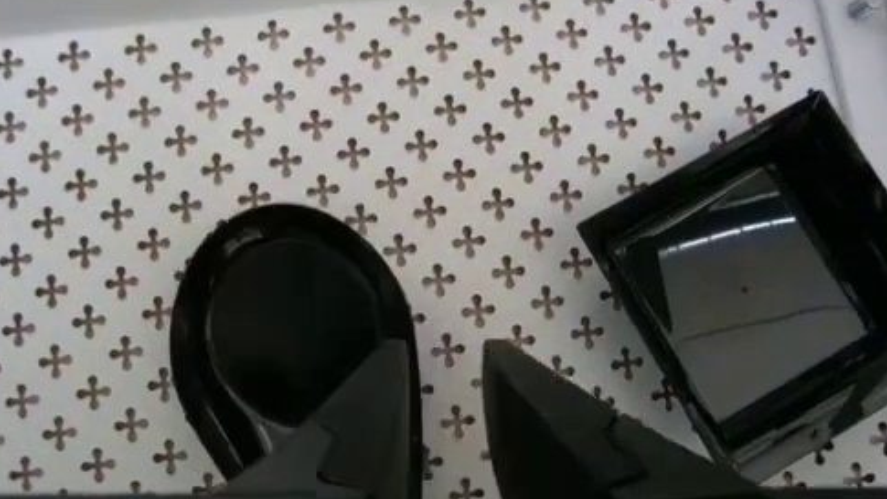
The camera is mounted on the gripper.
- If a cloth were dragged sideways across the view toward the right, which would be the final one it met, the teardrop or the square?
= the square
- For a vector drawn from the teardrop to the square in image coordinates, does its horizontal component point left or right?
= right
